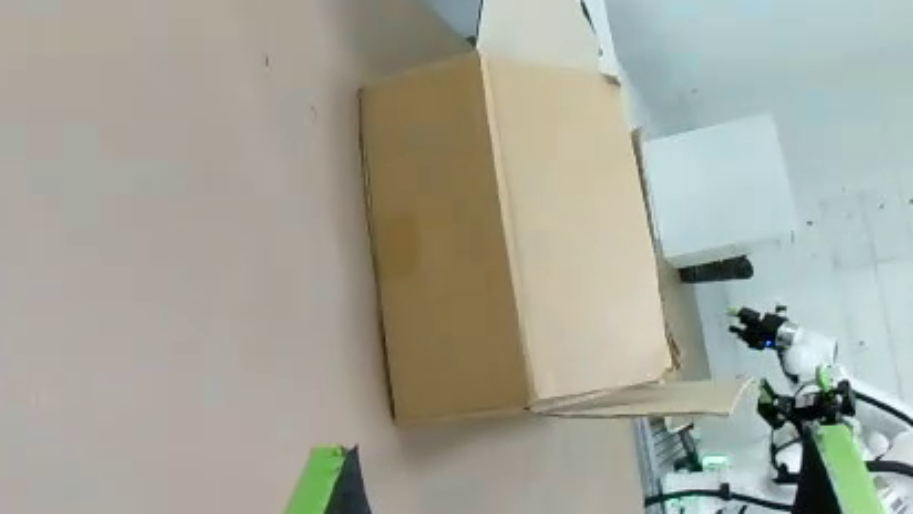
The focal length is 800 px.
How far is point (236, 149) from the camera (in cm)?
43.2
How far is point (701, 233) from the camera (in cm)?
248.8
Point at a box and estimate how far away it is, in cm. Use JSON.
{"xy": [510, 238], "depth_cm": 51.9}
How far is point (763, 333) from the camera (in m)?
2.260
